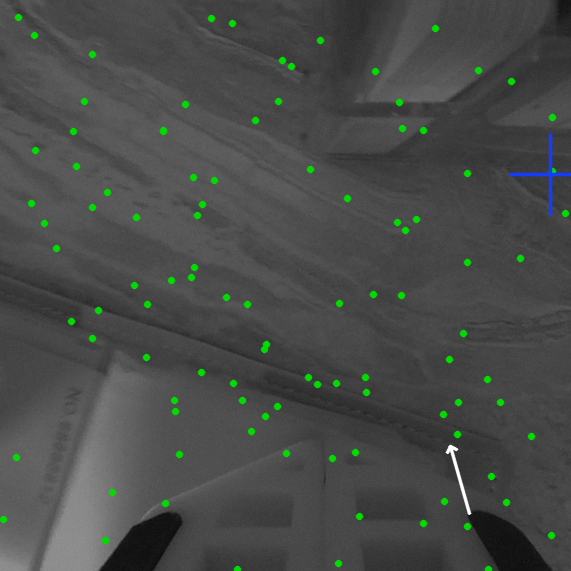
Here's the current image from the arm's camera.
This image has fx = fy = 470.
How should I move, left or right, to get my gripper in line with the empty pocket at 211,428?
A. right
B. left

B

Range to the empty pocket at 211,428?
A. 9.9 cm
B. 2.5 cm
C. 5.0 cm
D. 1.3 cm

A

